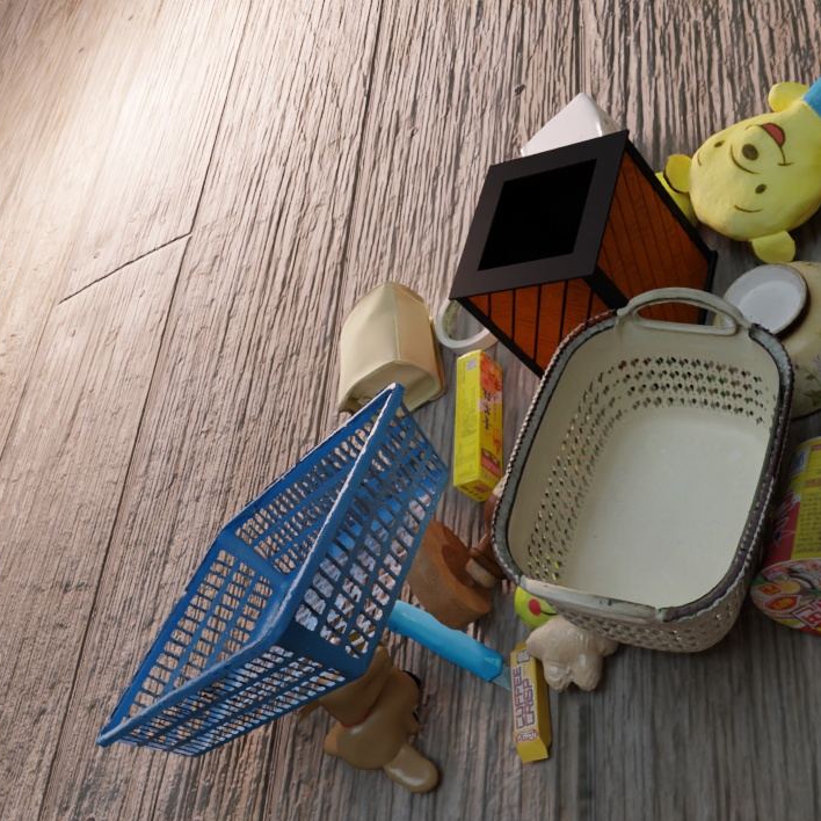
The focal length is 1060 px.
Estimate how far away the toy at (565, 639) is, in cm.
83.6
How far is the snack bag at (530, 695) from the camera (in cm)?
83.8
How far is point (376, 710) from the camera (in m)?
0.829
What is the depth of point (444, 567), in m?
0.888
